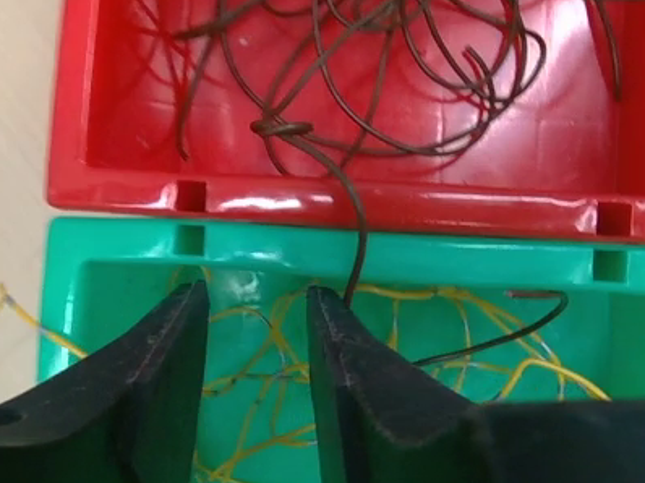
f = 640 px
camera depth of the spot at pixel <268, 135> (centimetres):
20.7
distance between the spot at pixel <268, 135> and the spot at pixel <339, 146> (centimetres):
2.4
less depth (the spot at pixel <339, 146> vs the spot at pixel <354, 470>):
spot at pixel <354, 470>
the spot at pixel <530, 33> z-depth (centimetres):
20.5
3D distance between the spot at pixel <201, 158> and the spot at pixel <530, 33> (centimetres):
11.3
